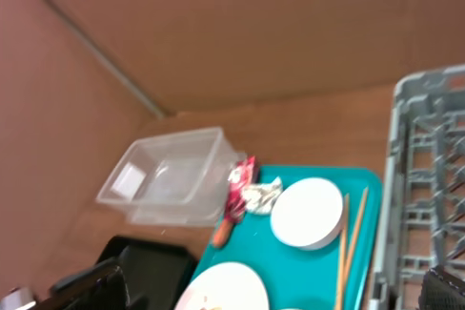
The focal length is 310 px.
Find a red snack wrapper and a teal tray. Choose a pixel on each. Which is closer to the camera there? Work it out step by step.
Red snack wrapper: pixel (244, 173), depth: about 63.4 cm
Teal tray: pixel (297, 272), depth: about 48.6 cm
Depths: 48.6 < 63.4
Closer: teal tray
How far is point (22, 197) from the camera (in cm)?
81.4
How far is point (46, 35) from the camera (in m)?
0.849
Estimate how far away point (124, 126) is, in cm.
105.8
